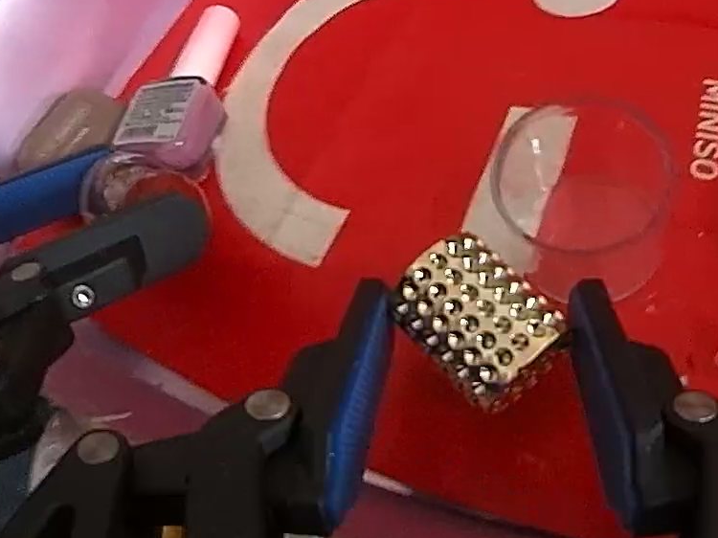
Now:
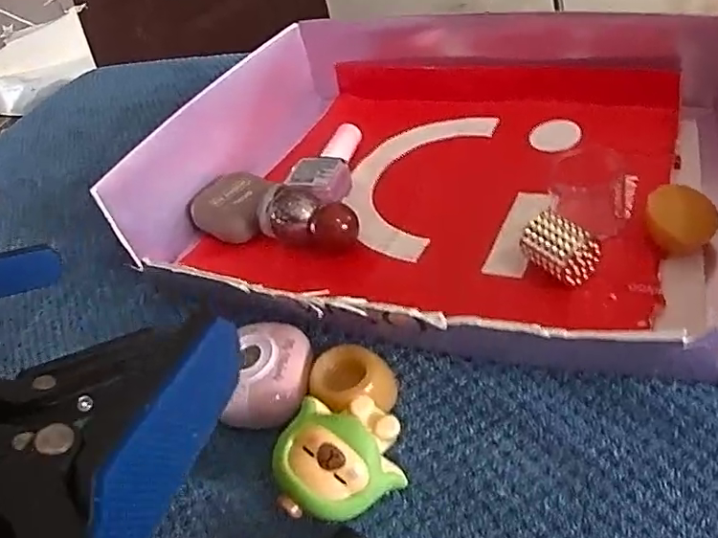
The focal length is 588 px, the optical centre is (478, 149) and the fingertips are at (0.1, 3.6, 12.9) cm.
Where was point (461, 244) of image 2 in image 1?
[404, 222]
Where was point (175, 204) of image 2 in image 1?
[10, 143]
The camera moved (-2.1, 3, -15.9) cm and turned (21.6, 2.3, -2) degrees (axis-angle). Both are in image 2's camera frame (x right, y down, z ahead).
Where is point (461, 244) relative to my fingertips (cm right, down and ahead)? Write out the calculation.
Same point in image 1: (404, 222)
Lens distortion: small
With the camera's turn undone = (404, 222) rotated by (-21.6, -2.3, 2) degrees = (361, 468)
Parallax in y = 468 - 244 = 224 px
Pixels from centre = 468 - 149 = 319 px
Depth = (focal length · move down - pixels from centre · move ahead) / parallax = (588 · 3 - 319 · (-15.9)) / 224 = (1764 - (-5072.1)) / 224 = 6836.1 / 224 = 30.5 cm
Right of the camera = (x - centre x) · depth / focal length = (461 - 478) · 30.5 / 588 = -0.9 cm
Down from the camera = (y - centre y) · depth / focal length = (244 - 149) · 30.5 / 588 = 4.9 cm
From the fingertips = (right, down, depth) - fingertips = (-0.9, 4.9, 30.5) - (0.1, 3.6, 12.9) = (-1.0, 1.3, 17.6) cm
Is that point where the fingertips would close? no
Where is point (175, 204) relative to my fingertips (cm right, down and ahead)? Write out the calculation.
Same point in image 1: (10, 143)
Lens distortion: too large to triangulate
Depth ≈ 31.9 cm
Right of the camera ≈ -18.2 cm
Down from the camera ≈ 3.3 cm
From the fingertips = (right, down, depth) - fingertips = (-18.2, 3.3, 31.9) - (0.1, 3.6, 12.9) = (-18.3, -0.3, 19.0) cm
Is that point where the fingertips would close? no
